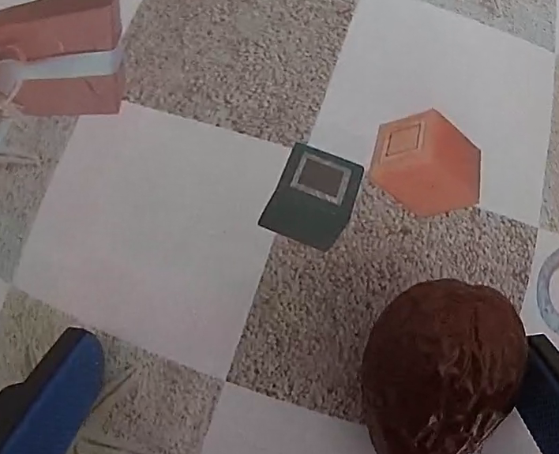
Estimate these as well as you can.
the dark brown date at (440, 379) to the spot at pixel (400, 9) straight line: 11 centimetres
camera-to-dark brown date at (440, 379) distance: 9 centimetres
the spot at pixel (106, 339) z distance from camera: 12 centimetres
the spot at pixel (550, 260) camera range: 12 centimetres
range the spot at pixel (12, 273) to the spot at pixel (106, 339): 3 centimetres
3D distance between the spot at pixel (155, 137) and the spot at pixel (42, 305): 6 centimetres
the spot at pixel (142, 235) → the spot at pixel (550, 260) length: 11 centimetres
